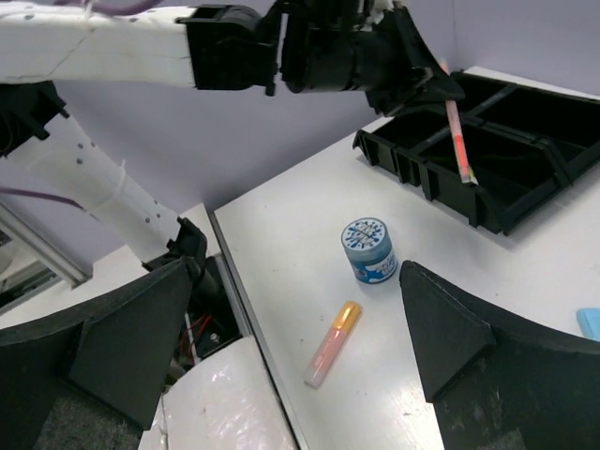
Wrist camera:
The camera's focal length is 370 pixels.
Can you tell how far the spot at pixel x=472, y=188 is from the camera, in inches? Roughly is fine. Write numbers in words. nineteen inches
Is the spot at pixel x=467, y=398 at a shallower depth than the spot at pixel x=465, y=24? yes
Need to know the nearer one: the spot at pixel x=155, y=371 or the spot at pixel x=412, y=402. the spot at pixel x=155, y=371
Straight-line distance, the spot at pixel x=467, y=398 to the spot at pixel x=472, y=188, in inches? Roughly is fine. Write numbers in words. seventeen inches
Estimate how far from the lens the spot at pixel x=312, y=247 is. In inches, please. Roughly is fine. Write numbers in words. twenty-four inches
